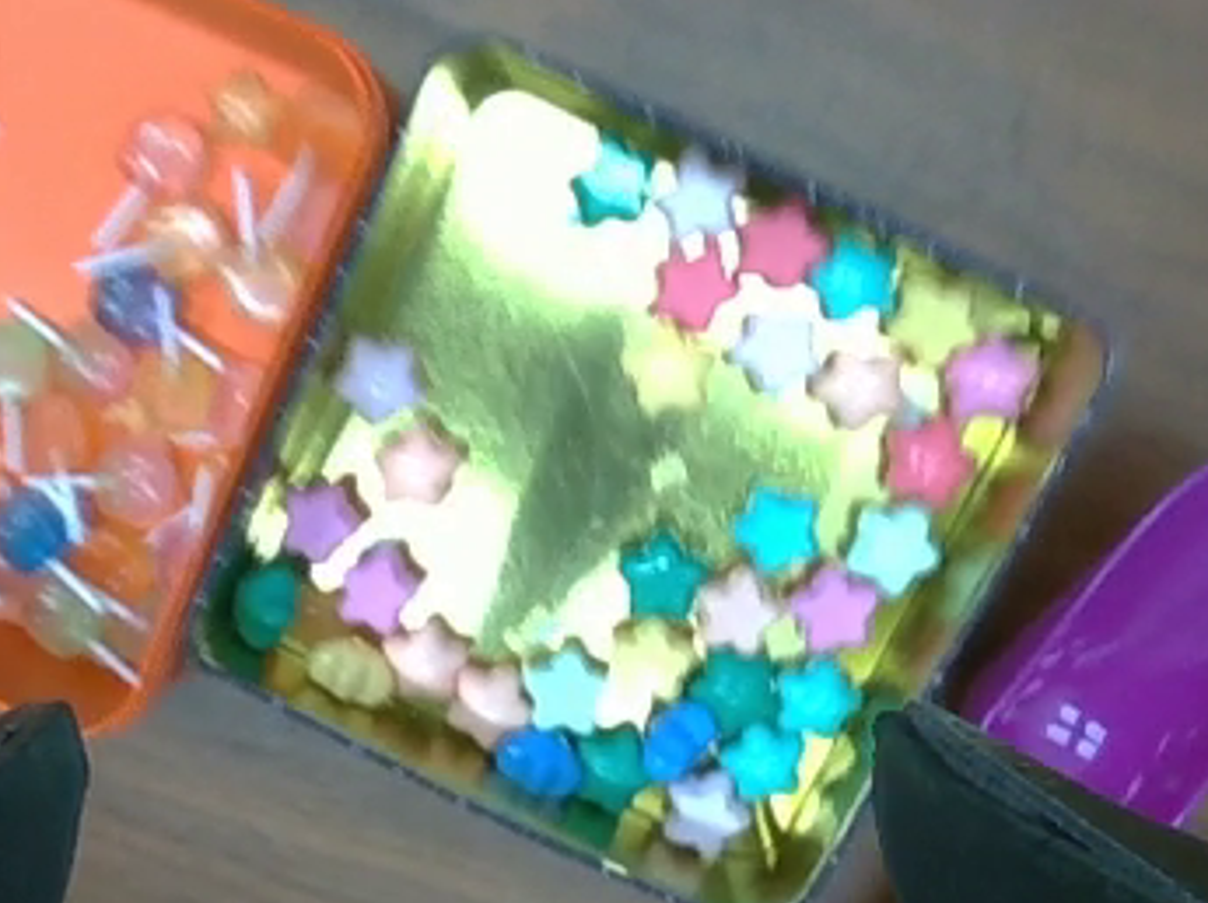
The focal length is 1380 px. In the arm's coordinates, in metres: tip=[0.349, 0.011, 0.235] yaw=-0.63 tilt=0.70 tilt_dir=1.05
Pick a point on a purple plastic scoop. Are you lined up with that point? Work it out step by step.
Purple plastic scoop: pixel (1160, 666)
Where the gripper would land, going straight down: (555, 474)
Offset right in the picture: about 0.155 m
Offset up in the picture: about -0.045 m
Picture right, in the arm's axes = (cos(yaw), sin(yaw)) = (cos(-0.63), sin(-0.63)) = (0.808, -0.589)
Picture up, in the arm's axes = (-sin(yaw), cos(yaw)) = (0.589, 0.808)
Move = offset right * picture right + offset up * picture up = 0.155 * (0.808, -0.589) + (-0.045) * (0.589, 0.808) = (0.099, -0.128) m
Goal = tip + move = (0.349, 0.011) + (0.099, -0.128) = (0.448, -0.117) m
Distance to move = sqrt(0.099^2 + (-0.128)^2) = 0.162 m
Lined up (within 0.02 m)? 0.162 >= 0.02, so no
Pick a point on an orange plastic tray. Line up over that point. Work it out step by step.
Orange plastic tray: pixel (110, 36)
Where the gripper would land, going straight down: (555, 474)
Offset right in the picture: about -0.119 m
Offset up in the picture: about 0.116 m
Picture right, in the arm's axes = (cos(yaw), sin(yaw)) = (cos(-0.63), sin(-0.63)) = (0.808, -0.589)
Picture up, in the arm's axes = (-sin(yaw), cos(yaw)) = (0.589, 0.808)
Move = offset right * picture right + offset up * picture up = -0.119 * (0.808, -0.589) + 0.116 * (0.589, 0.808) = (-0.028, 0.164) m
Goal = tip + move = (0.349, 0.011) + (-0.028, 0.164) = (0.321, 0.175) m
Distance to move = sqrt((-0.028)^2 + 0.164^2) = 0.166 m
Lined up before the move (within 0.02 m)? 0.166 >= 0.02, so no
